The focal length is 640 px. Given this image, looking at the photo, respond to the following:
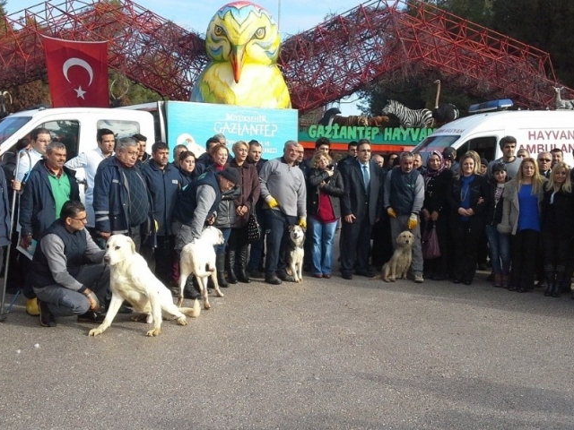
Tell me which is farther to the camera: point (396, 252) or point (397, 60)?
point (397, 60)

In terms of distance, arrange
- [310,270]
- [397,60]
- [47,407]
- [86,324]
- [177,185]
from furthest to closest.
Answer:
[397,60] > [310,270] > [177,185] > [86,324] > [47,407]

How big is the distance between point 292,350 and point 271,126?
21.4ft

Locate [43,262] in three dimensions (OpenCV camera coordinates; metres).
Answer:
(-2.36, 0.46, 6.18)

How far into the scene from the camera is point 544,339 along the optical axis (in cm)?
625

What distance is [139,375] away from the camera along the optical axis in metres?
4.89

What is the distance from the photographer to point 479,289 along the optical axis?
872 cm

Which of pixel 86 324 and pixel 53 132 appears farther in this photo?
pixel 53 132

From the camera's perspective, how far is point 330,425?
409cm

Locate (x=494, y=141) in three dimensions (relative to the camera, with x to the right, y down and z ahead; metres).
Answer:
(3.83, -1.35, 11.83)

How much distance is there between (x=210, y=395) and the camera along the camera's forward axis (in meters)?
4.55

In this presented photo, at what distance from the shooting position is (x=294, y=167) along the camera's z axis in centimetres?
877

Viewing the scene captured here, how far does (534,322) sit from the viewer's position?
22.8 ft

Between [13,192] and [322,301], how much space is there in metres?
3.80

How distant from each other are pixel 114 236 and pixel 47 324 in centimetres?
113

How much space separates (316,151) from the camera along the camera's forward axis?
30.1ft

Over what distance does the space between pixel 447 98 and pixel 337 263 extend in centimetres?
2537

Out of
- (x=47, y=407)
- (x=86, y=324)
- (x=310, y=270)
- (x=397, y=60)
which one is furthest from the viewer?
(x=397, y=60)

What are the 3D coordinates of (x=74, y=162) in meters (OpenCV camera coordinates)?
(-2.51, -0.62, 7.55)

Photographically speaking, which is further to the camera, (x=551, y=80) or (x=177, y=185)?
(x=551, y=80)

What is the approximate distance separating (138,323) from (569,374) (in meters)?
3.96

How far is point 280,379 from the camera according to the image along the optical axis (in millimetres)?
4922

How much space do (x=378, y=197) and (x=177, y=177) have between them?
3070 mm
